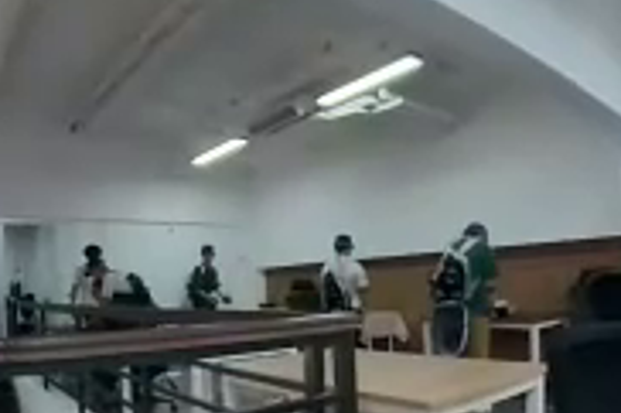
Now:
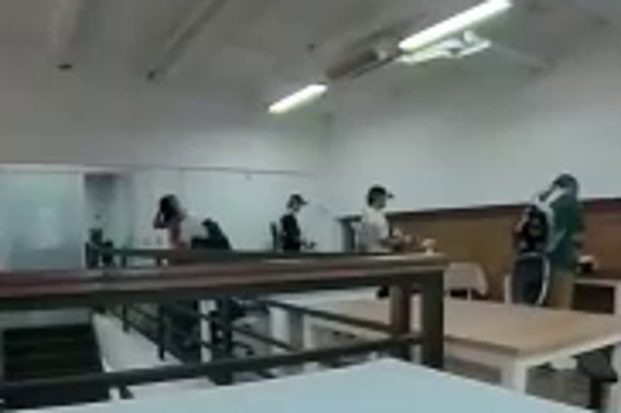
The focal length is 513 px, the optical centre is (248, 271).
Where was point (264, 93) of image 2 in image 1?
[186, 147]
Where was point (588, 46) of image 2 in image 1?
[497, 101]
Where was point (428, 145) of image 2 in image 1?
[345, 197]
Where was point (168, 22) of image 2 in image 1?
[92, 75]
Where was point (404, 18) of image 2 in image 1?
[321, 76]
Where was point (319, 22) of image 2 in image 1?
[240, 77]
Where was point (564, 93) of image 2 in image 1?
[476, 146]
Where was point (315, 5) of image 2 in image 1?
[237, 61]
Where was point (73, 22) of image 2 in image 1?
out of view
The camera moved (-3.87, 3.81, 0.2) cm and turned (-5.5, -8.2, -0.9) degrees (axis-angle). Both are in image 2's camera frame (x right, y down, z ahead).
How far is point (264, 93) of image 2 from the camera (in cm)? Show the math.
In image 1: (186, 147)
Lens distortion: small
With the camera's turn undone = (186, 147) rotated by (5.5, 8.2, 0.9) degrees = (261, 94)
Parallax in x = 261 − 264 = -3 px, too small to triangulate
Depth ≈ 579.3 cm
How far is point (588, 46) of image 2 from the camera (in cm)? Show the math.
In image 1: (497, 101)
Lens distortion: too large to triangulate
Depth ≈ 407.5 cm
